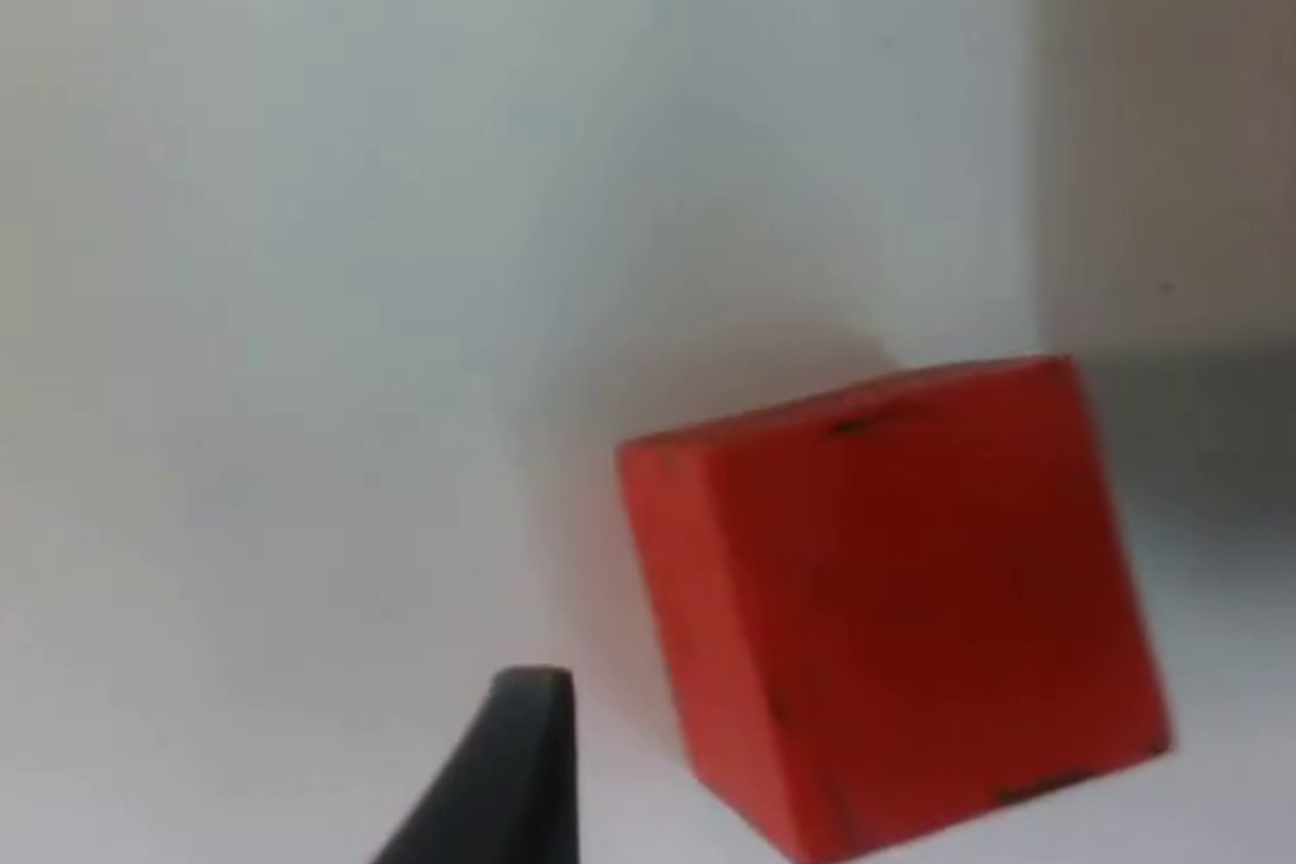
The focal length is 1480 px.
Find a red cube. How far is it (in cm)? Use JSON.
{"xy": [889, 578], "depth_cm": 16.8}
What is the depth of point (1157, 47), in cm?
23.7
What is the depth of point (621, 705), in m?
0.210
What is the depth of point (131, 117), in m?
0.202
